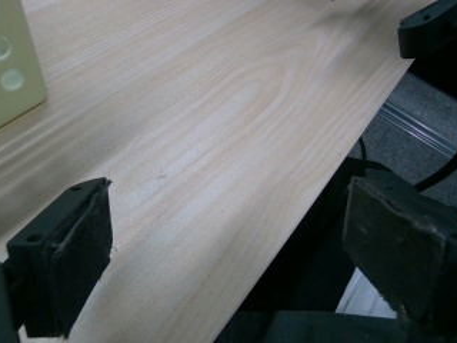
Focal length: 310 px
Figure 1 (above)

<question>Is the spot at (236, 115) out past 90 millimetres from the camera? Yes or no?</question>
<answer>Yes</answer>
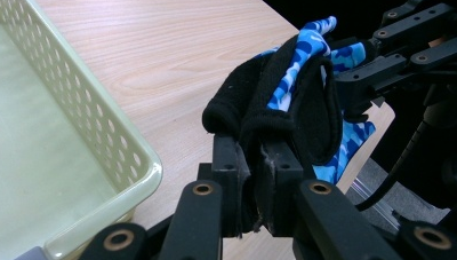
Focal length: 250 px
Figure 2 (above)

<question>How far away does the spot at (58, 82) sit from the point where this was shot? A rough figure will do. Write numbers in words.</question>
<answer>Two hundred five millimetres</answer>
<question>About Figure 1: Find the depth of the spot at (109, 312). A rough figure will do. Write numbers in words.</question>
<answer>One hundred three millimetres</answer>
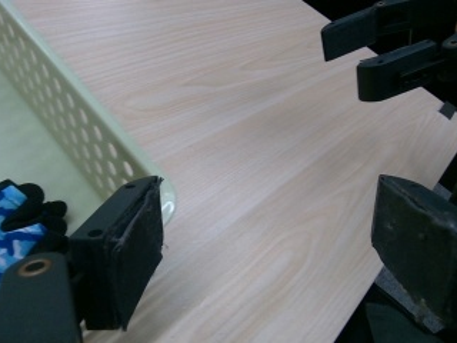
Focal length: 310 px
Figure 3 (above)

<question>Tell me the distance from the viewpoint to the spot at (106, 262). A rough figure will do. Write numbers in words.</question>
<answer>Sixty-two millimetres</answer>
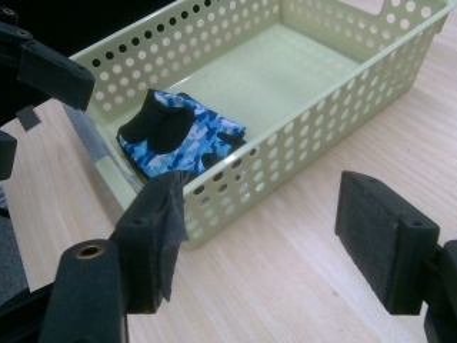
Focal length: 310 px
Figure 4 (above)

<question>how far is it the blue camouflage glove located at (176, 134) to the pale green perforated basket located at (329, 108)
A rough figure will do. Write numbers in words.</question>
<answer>One hundred thirty-seven millimetres</answer>
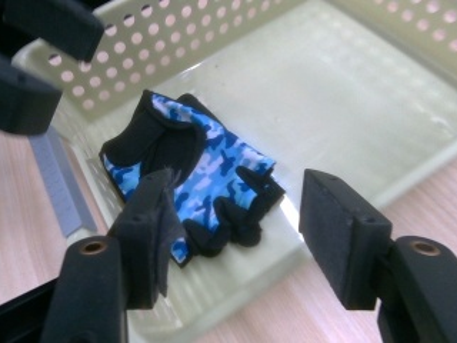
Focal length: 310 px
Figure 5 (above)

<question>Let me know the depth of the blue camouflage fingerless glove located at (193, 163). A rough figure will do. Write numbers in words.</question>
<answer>Two hundred eight millimetres</answer>
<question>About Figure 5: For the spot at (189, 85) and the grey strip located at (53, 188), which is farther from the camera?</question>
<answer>The spot at (189, 85)</answer>
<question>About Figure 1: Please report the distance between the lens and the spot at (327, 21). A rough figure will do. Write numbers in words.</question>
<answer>Two hundred thirty-two millimetres</answer>
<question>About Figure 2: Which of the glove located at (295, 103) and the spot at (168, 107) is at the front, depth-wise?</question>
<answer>The glove located at (295, 103)</answer>
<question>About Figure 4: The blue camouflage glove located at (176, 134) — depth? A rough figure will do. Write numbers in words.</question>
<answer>Two hundred eighty-seven millimetres</answer>
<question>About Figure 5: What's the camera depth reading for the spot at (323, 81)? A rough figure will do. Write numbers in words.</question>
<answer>Two hundred sixty-two millimetres</answer>
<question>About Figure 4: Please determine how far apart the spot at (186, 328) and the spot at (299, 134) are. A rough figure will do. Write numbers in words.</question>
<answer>One hundred fifty-eight millimetres</answer>
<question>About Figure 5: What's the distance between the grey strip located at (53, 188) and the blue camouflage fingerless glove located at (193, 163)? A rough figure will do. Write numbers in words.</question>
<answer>Eighty-eight millimetres</answer>
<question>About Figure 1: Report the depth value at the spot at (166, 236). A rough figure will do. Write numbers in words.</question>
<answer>One hundred twenty-two millimetres</answer>
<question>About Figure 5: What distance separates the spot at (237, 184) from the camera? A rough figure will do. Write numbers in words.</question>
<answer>One hundred ninety-nine millimetres</answer>
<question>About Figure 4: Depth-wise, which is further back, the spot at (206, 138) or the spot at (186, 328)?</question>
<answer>The spot at (206, 138)</answer>
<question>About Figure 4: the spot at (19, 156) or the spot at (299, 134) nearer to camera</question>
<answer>The spot at (299, 134)</answer>
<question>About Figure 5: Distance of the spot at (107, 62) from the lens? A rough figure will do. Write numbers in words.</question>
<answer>Two hundred thirty-six millimetres</answer>
